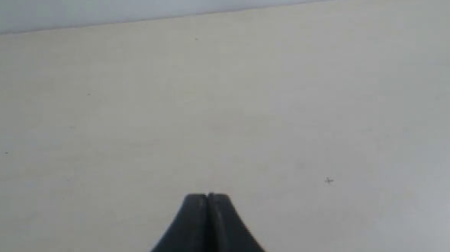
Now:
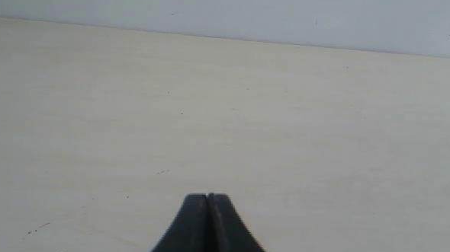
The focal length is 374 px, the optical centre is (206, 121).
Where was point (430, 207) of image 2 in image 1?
[285, 190]
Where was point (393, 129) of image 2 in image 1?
[245, 106]
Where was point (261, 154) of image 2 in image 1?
[110, 181]
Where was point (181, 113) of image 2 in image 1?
[5, 153]
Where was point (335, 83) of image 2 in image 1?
[185, 64]
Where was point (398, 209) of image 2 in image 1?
[256, 204]
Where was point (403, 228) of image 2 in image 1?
[262, 225]
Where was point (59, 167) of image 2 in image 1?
out of view
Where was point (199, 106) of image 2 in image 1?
[28, 136]
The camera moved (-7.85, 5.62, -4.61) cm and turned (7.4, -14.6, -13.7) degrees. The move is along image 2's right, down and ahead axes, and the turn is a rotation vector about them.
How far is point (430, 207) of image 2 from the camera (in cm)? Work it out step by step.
Same point in image 1: (285, 190)
Lens distortion: small
With the camera's turn undone = (285, 190) rotated by (-7.4, 14.6, 13.7) degrees = (369, 281)
Shift in y = 281 - 207 = 74 px
Pixels from centre = 281 - 121 = 160 px
Depth = (focal length × move down - pixels from centre × move ahead) / shift = (374 × 5.62 - 160 × (-4.61)) / 74 = (2101.88 - (-737.6)) / 74 = 2839.48 / 74 = 38.4 cm
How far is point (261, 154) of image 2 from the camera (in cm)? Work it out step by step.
Same point in image 1: (110, 181)
Lens distortion: small
With the camera's turn undone = (110, 181) rotated by (-7.4, 14.6, 13.7) degrees = (188, 215)
Shift in x = 188 - 261 = -73 px
Pixels from centre = 188 - 206 = -18 px
Depth = (focal length × move right - pixels from centre × move ahead) / shift = (374 × (-7.85) - (-18) × (-4.61)) / (-73) = (-2935.9 - 82.98) / (-73) = -3018.88 / (-73) = 41.4 cm
